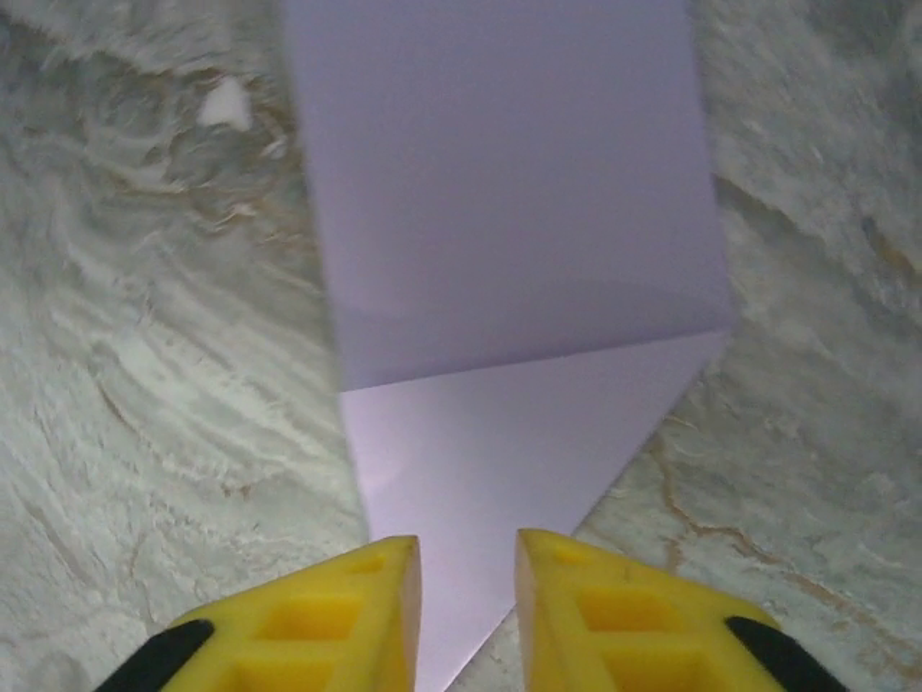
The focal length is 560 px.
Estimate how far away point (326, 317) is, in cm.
17.2
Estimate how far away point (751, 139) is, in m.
0.134
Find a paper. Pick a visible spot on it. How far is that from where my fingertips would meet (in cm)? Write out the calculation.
Where the fingertips would meet: at (469, 559), depth ≈ 9.3 cm
Paper: at (510, 172), depth ≈ 15.4 cm
Forward = object depth - fingertip depth = 15.4 - 9.3 = 6.1 cm
Right of the fingertips ≈ 1.2 cm
Down from the fingertips ≈ -8.3 cm
Straight-line distance = √(forward² + right² + down²) = √(6.1² + 1.2² + (-8.3)²) = 10.4 cm
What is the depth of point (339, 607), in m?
0.071
